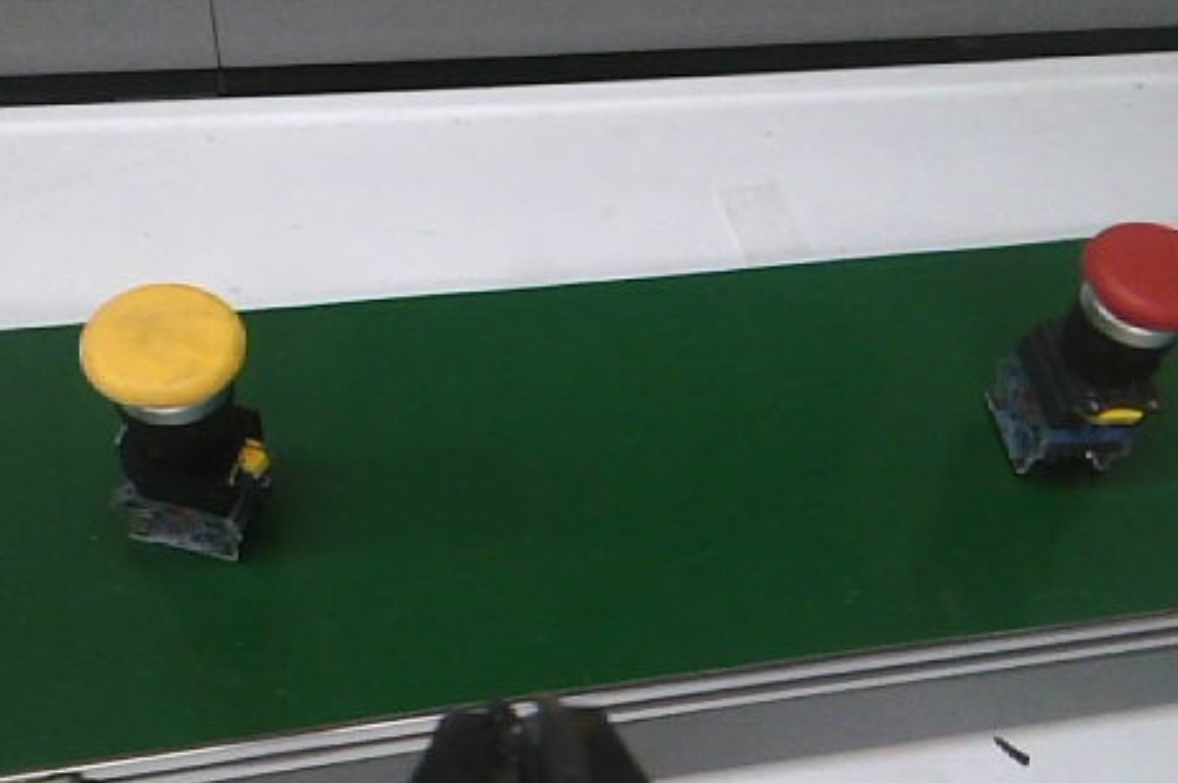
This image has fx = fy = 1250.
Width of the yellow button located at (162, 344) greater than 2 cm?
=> yes
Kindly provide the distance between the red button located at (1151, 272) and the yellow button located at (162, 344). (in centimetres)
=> 25.4
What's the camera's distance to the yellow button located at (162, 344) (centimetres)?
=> 29.5
